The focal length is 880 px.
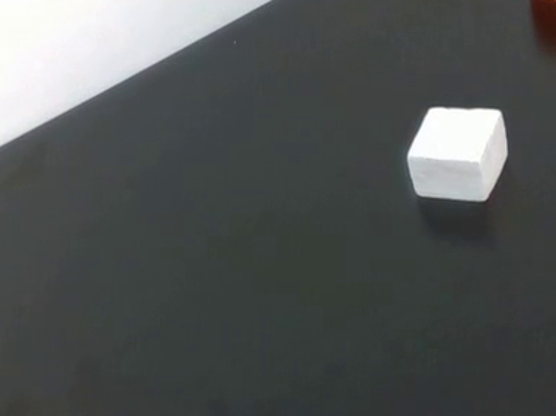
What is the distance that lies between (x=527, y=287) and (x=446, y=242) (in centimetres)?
4.6

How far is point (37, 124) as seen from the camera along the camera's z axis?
1.938ft

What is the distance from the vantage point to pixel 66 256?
0.48m

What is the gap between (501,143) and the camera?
1.357 feet

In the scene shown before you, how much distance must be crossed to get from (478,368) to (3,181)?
337 mm

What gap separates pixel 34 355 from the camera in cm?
42.6

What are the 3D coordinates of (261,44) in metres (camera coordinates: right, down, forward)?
(-0.011, -0.104, 0.574)

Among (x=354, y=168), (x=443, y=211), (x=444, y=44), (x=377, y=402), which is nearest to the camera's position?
(x=377, y=402)

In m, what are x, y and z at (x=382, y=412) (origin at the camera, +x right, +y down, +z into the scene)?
(0.040, 0.079, 0.339)

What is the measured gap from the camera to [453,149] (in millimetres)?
401

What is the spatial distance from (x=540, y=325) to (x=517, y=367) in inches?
0.85

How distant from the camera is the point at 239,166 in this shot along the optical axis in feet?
1.60

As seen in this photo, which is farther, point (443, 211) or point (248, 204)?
point (248, 204)

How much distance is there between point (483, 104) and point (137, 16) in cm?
24.2

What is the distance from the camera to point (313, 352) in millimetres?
372

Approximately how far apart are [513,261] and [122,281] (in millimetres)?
191

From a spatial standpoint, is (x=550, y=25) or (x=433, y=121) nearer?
(x=433, y=121)

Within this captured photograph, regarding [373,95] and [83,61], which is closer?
[373,95]

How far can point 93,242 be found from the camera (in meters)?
0.48

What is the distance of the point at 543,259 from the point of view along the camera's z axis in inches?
14.59

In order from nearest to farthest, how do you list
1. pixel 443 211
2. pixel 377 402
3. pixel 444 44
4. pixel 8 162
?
1. pixel 377 402
2. pixel 443 211
3. pixel 444 44
4. pixel 8 162

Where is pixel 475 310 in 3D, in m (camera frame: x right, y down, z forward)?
(0.080, 0.042, 0.362)

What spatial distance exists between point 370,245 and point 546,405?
0.12m
